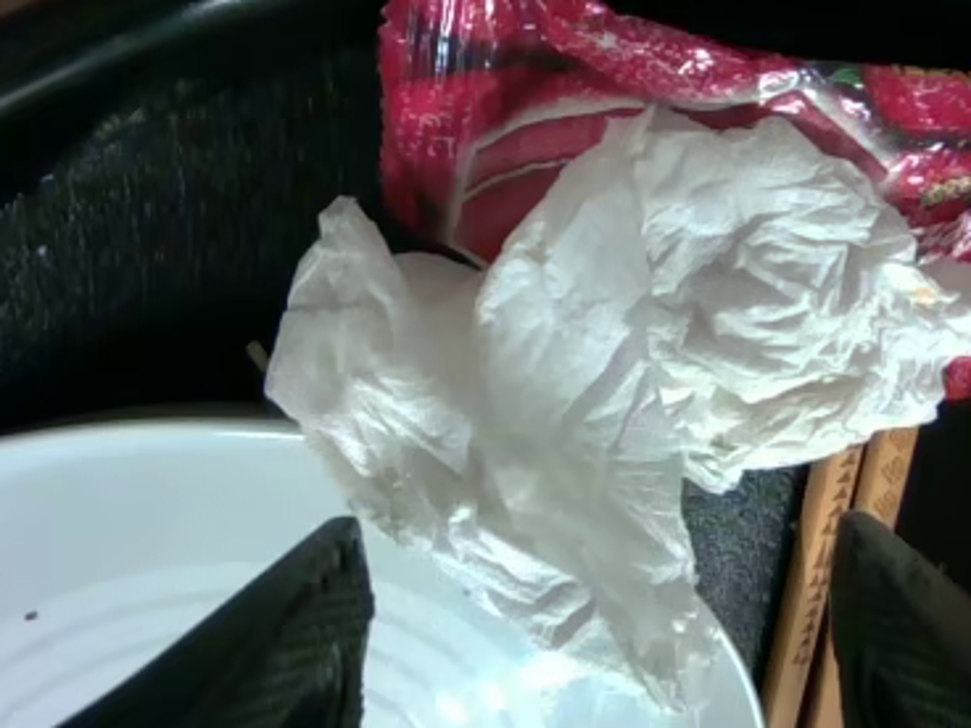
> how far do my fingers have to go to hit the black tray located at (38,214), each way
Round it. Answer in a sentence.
To touch the black tray located at (38,214), the robot must shift its gripper 7 cm left, 3 cm up and 3 cm forward.
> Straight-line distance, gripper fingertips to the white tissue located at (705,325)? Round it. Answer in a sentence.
The Euclidean distance from the gripper fingertips to the white tissue located at (705,325) is 3 cm.
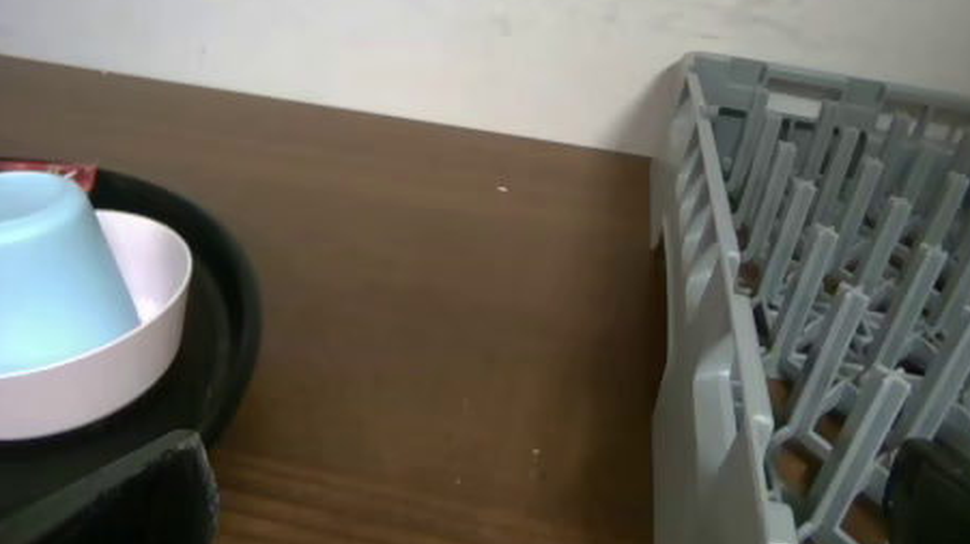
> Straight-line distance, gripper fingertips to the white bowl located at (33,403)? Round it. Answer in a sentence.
The Euclidean distance from the gripper fingertips to the white bowl located at (33,403) is 27 cm.
